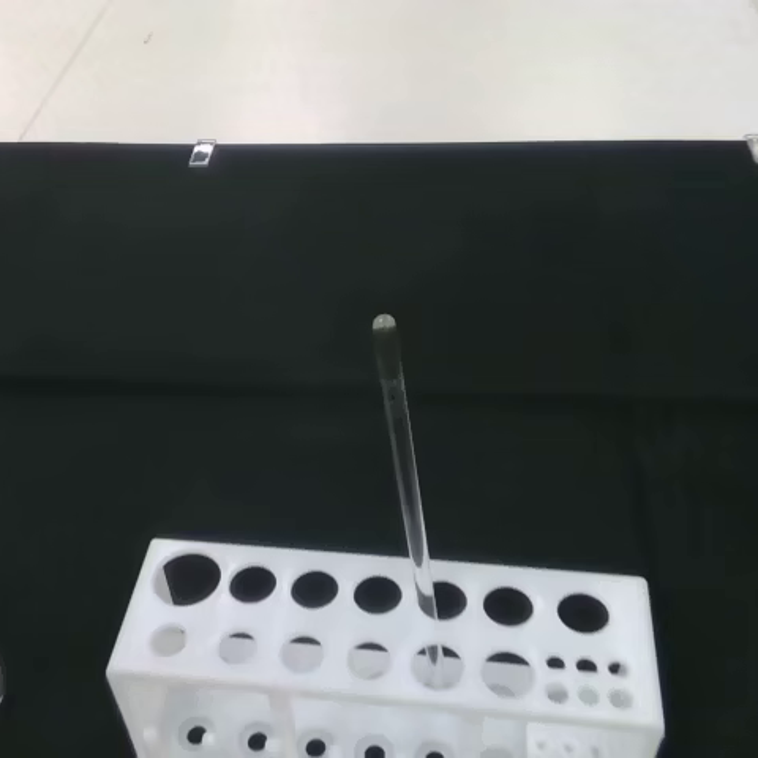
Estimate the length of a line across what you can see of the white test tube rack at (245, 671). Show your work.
Actual size ~ 22.6 cm
Opposite edges: (116, 649), (654, 649)
Size in the image = 654 - 116 = 538 px
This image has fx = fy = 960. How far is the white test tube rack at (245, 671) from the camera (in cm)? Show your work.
Distance = focal length * actual size / size in the image = 960 * 22.6 / 538 = 40.3 cm
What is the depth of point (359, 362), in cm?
67.2
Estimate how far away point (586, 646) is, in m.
0.403
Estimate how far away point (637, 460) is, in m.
0.592
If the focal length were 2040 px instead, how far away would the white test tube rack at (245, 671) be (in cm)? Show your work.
Distance = focal length * actual size / size in the image = 2040 * 22.6 / 538 = 85.7 cm
